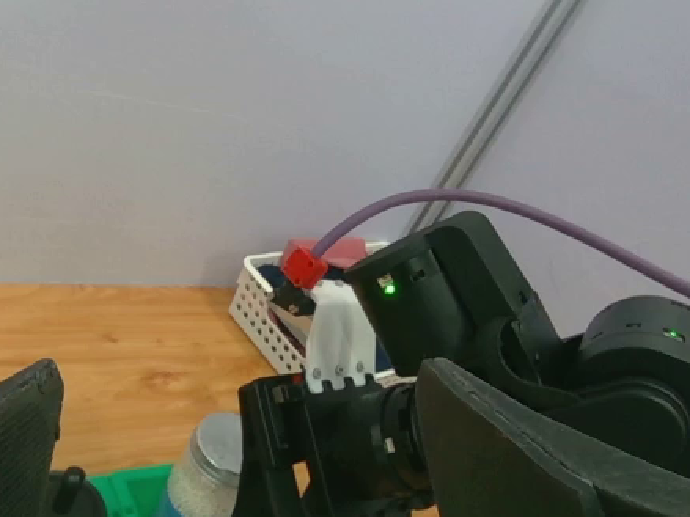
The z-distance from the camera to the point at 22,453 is 4.2 inches.
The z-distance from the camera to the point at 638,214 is 31.4 inches.
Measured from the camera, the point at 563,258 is 33.8 inches away.
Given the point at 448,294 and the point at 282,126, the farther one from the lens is the point at 282,126.
